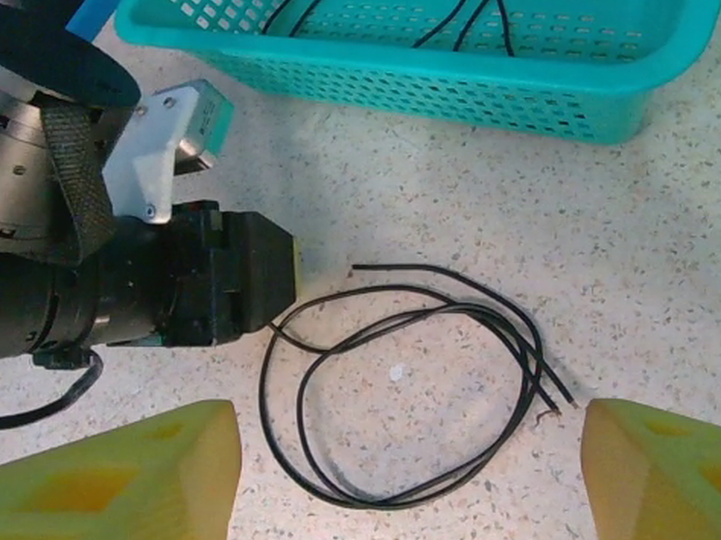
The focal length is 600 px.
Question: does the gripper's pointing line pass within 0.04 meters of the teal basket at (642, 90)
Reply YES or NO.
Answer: NO

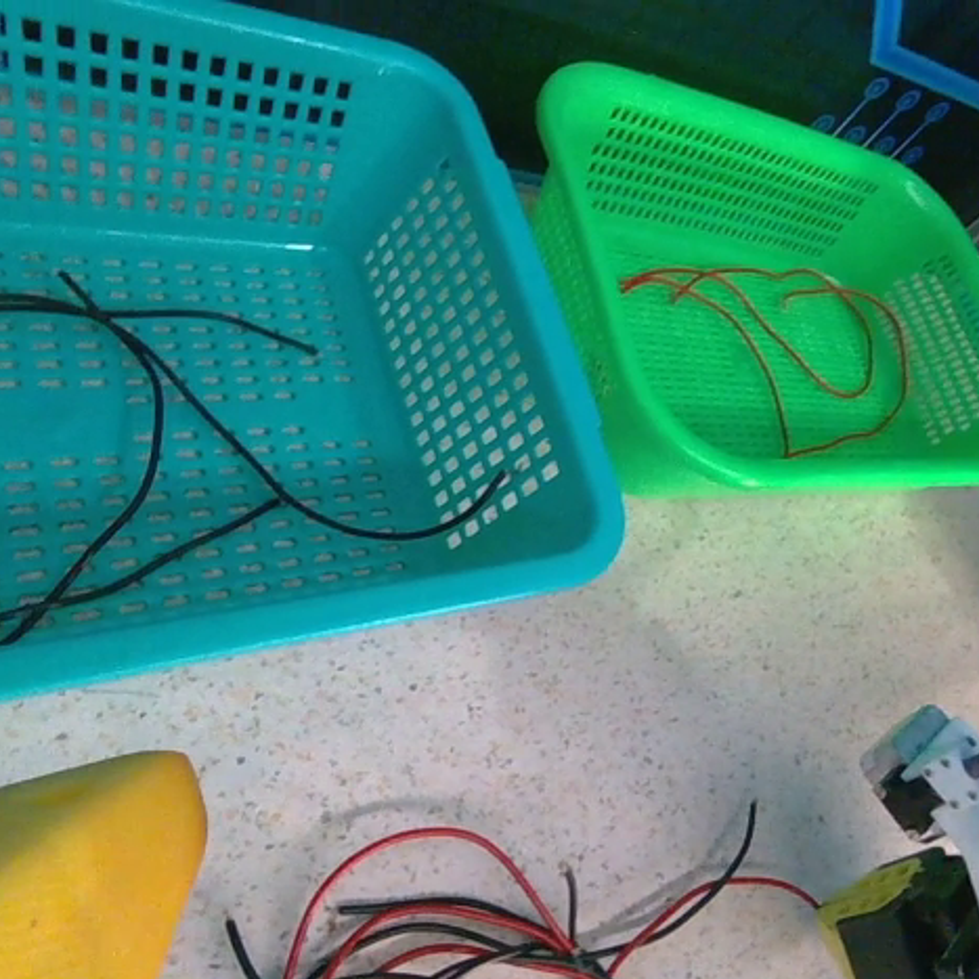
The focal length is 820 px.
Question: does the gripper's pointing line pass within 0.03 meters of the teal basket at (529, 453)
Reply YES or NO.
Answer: NO

